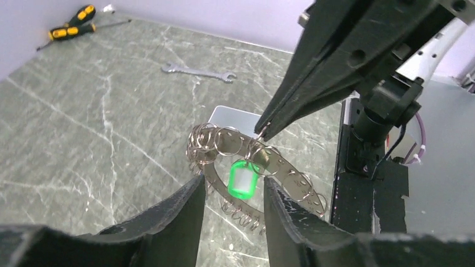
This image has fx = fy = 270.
Edge to edge, the green-tagged key spans 2.2 cm.
